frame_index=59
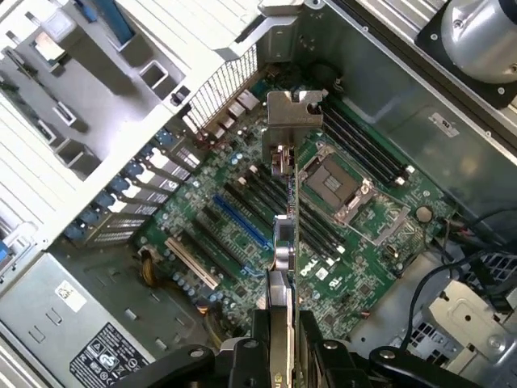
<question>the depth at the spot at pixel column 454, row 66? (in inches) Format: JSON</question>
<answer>{"result_in": 17.4}</answer>
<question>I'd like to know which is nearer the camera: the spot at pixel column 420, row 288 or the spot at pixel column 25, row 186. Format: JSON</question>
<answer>{"result": "spot at pixel column 420, row 288"}</answer>
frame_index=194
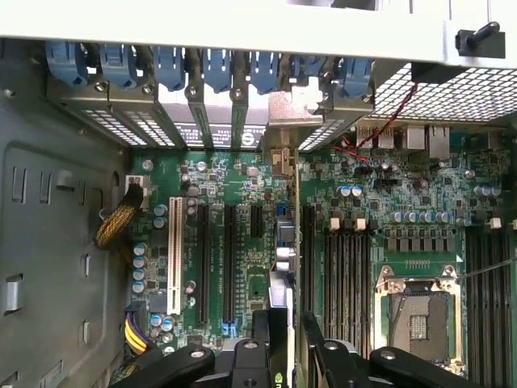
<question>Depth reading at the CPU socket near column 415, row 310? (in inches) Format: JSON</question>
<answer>{"result_in": 10.2}</answer>
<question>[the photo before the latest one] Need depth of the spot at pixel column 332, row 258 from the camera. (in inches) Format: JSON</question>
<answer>{"result_in": 15.4}</answer>
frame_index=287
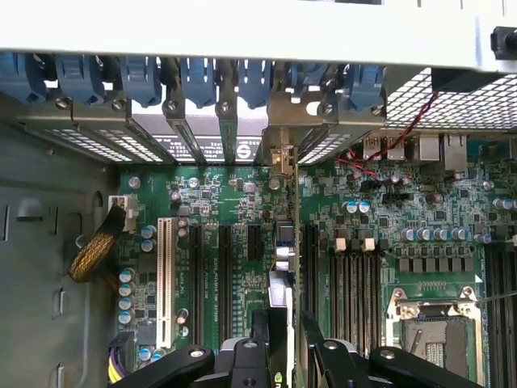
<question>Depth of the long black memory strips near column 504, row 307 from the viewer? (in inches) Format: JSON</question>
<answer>{"result_in": 9.5}</answer>
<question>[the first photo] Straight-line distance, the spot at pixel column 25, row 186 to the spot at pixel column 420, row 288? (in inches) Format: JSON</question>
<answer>{"result_in": 21.1}</answer>
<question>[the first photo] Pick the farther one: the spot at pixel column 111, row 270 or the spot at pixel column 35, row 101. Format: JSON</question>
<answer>{"result": "spot at pixel column 35, row 101"}</answer>
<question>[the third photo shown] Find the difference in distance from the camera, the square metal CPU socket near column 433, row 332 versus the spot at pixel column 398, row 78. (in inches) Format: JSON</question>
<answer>{"result_in": 4.7}</answer>
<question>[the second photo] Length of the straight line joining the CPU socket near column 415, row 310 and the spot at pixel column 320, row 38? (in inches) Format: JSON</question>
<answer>{"result_in": 9.4}</answer>
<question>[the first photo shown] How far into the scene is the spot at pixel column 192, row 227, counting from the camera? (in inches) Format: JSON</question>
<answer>{"result_in": 16.3}</answer>
